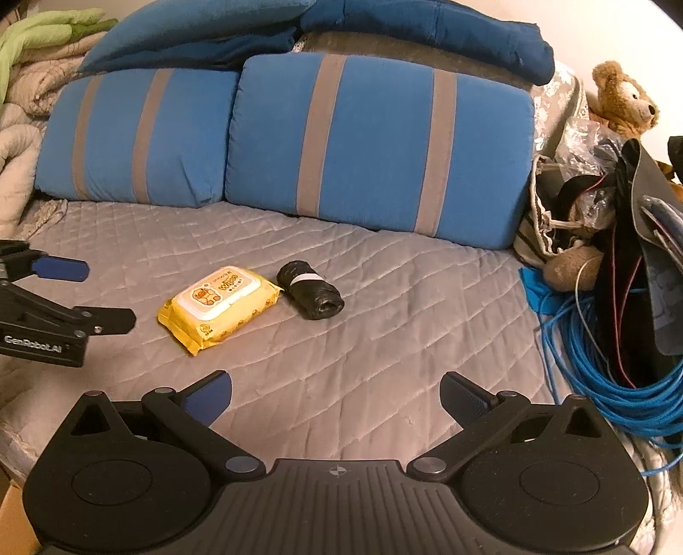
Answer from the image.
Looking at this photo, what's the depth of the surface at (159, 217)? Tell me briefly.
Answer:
Depth: 0.573 m.
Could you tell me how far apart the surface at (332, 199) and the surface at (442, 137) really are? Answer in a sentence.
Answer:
I'd say 0.230 m.
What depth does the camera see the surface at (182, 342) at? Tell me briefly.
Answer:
0.316 m, roughly.
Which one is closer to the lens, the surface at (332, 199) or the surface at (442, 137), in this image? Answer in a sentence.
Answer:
The closer one is the surface at (442, 137).
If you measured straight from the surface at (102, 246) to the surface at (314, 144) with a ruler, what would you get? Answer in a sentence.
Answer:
It's about 0.442 m.
